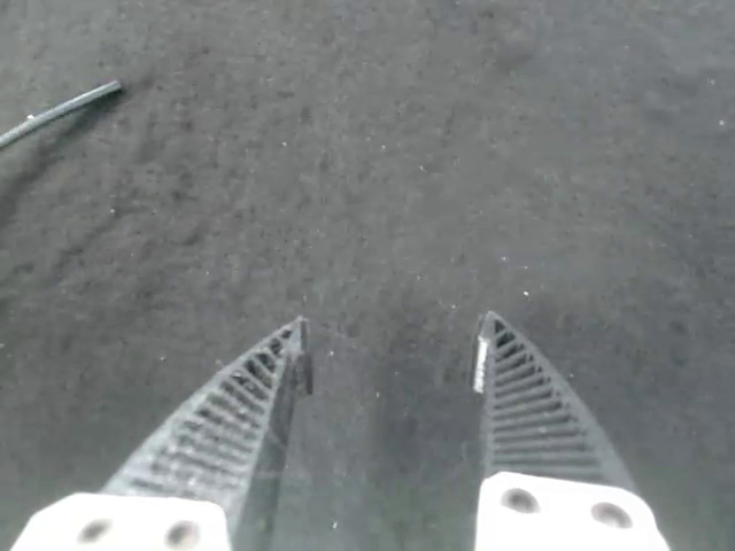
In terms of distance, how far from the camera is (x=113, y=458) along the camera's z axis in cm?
15.1

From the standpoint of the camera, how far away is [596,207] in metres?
0.160

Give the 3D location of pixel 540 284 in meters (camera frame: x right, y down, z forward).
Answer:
(0.053, 0.005, 0.155)

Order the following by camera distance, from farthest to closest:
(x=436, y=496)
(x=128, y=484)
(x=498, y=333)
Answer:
(x=436, y=496) > (x=498, y=333) > (x=128, y=484)

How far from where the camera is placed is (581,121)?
167mm

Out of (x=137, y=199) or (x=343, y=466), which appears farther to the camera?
(x=137, y=199)

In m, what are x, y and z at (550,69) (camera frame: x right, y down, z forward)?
(0.062, -0.065, 0.172)

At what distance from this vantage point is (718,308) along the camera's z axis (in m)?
0.150

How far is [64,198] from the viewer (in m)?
0.170

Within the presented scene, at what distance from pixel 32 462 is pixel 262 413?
0.320 ft

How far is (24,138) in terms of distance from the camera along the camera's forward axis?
0.176 meters

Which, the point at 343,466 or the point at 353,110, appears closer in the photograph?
the point at 343,466

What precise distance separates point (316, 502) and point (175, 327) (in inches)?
2.58

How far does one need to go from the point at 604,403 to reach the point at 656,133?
0.086m

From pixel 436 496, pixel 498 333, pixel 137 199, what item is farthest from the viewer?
pixel 137 199

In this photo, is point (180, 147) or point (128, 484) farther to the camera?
point (180, 147)

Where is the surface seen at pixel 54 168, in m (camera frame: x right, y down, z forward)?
(-0.101, -0.033, 0.173)

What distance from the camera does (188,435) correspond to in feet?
0.300

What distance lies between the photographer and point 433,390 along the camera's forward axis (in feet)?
0.490

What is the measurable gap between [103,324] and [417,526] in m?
0.109

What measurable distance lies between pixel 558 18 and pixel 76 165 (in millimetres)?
168

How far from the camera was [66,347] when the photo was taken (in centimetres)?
15.9

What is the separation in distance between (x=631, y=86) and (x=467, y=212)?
6.8cm
